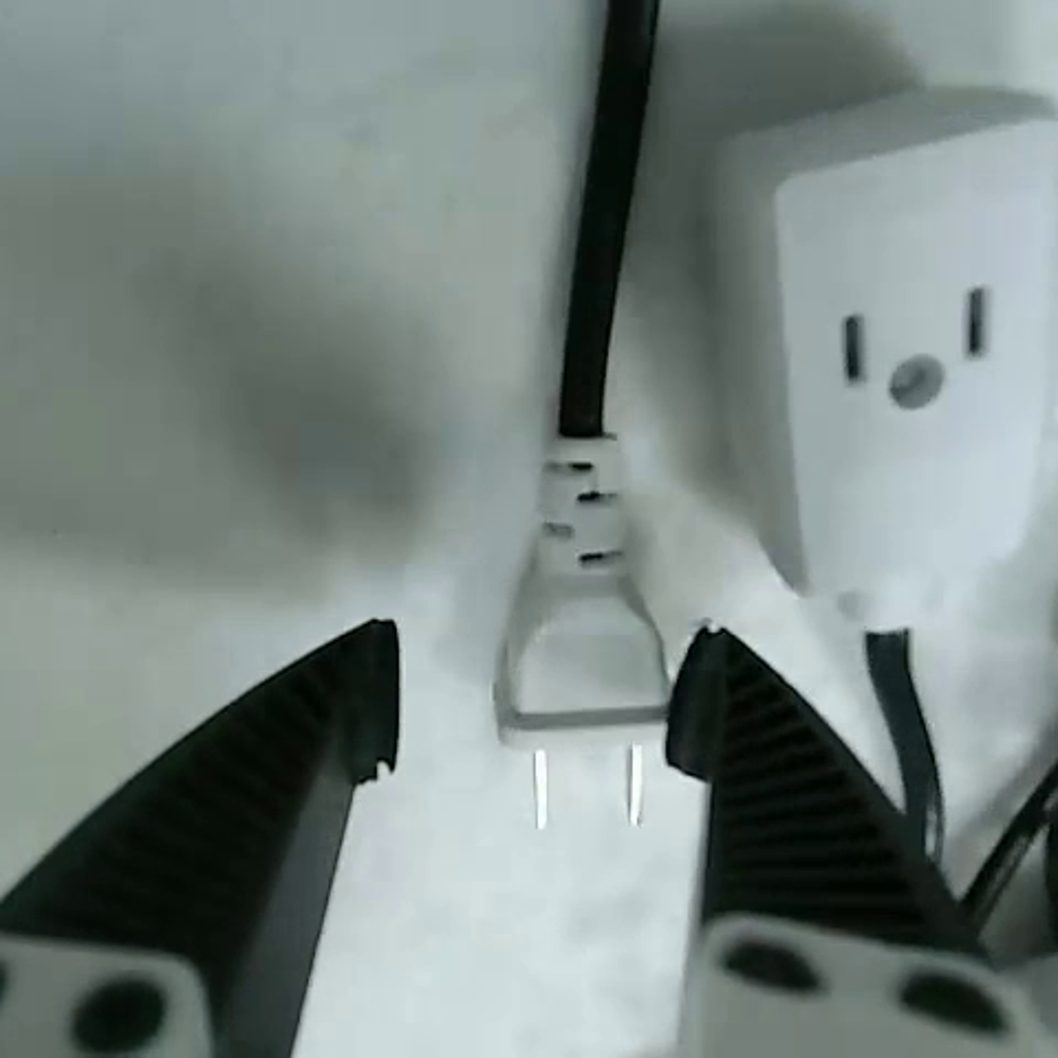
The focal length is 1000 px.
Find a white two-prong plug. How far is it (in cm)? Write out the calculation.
Position in the image: (585, 682)
Opposite edges: (507, 635), (654, 628)
Span in the image = sqrt((654 - 507)**2 + (635 - 628)**2) = 147 px
True span ~ 1.9 cm
Depth = focal length * true span / span in the image = 1000 * 1.9 / 147 = 12.9 cm
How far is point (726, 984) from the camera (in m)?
0.07
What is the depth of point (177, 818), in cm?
9.5
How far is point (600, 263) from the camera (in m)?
0.12
